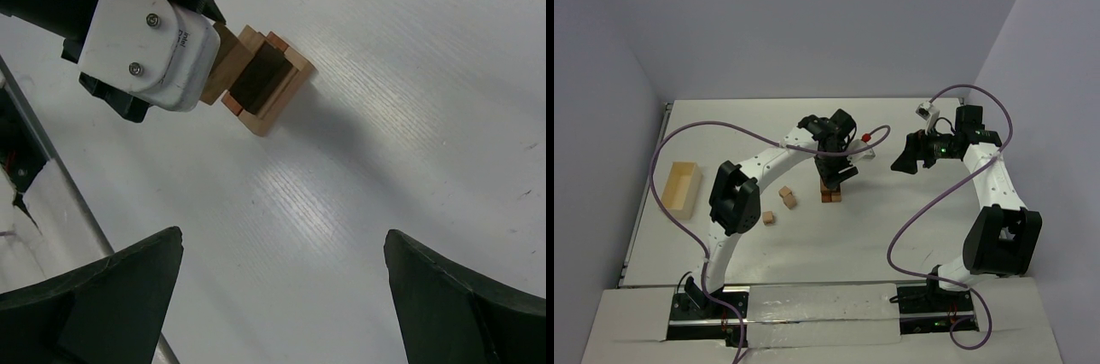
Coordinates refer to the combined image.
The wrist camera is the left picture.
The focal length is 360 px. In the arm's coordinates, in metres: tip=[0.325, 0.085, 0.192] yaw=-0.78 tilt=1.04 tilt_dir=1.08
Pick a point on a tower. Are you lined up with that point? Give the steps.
Tower: at (262, 77)
Going straight down, the gripper lands at: (380, 231)
Offset right in the image ≈ -0.093 m
Offset up in the image ≈ 0.138 m
Image right, in the arm's axes = (cos(yaw), sin(yaw)) = (cos(-0.78), sin(-0.78)) = (0.711, -0.703)
Image up, in the arm's axes = (-sin(yaw), cos(yaw)) = (0.703, 0.711)
Move = offset right * image right + offset up * image up = -0.093 * (0.711, -0.703) + 0.138 * (0.703, 0.711) = (0.031, 0.163) m
Goal = tip + move = (0.325, 0.085) + (0.031, 0.163) = (0.356, 0.248) m
Distance to move = sqrt(0.031^2 + 0.163^2) = 0.166 m
Lined up (within 0.02 m)? 0.166 >= 0.02, so no
